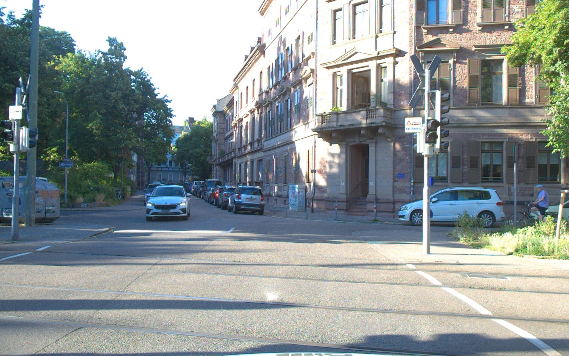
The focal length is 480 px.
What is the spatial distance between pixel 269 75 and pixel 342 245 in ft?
103

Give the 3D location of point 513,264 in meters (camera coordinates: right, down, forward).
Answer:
(4.54, 1.72, 9.68)

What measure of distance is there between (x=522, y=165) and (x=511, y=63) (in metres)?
7.93

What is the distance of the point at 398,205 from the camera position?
83.1 feet

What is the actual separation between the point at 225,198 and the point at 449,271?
2493cm

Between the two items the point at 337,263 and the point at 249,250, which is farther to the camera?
the point at 249,250

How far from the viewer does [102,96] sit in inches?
1583

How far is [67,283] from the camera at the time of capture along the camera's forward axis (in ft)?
23.8

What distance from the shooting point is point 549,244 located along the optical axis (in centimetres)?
1093

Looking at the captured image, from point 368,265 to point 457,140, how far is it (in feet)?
56.0

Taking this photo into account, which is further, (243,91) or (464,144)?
(243,91)

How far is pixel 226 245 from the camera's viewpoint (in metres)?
12.3

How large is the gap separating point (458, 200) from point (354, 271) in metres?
13.6

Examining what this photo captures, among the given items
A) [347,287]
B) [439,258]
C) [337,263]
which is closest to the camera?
[347,287]

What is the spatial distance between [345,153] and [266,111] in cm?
1605

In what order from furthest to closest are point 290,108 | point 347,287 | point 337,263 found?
point 290,108, point 337,263, point 347,287

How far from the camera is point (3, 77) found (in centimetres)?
2083

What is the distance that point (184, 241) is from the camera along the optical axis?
13.1 metres

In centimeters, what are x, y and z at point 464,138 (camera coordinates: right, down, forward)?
(898, -176, 2445)

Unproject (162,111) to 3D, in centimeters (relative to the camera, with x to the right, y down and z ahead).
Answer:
(-1159, -557, 4368)

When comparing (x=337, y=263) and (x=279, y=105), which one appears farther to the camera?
(x=279, y=105)

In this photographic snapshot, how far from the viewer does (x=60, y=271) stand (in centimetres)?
823

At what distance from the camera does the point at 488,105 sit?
24432mm
